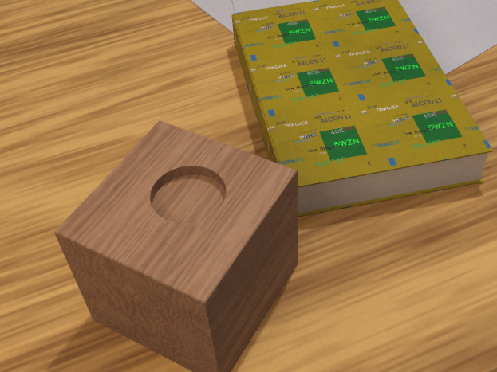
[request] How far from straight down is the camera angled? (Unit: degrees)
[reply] 42°
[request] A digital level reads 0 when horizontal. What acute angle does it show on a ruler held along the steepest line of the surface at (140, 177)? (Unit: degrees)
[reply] 0°
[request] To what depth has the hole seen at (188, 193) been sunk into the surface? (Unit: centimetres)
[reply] 0.6 cm
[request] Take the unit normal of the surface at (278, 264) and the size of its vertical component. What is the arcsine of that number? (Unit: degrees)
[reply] 0°
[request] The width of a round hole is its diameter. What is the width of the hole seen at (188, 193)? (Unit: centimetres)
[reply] 3.5 cm
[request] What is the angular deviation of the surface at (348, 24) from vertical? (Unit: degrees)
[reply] 90°
